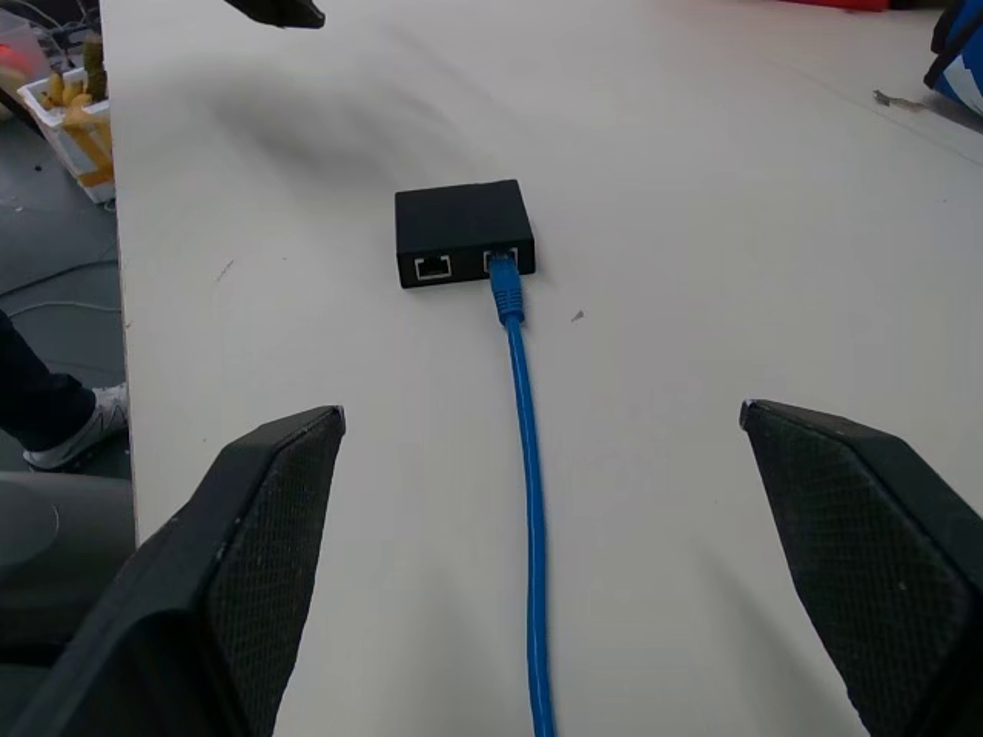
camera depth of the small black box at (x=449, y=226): 24.6cm
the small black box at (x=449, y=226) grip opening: 5.3cm
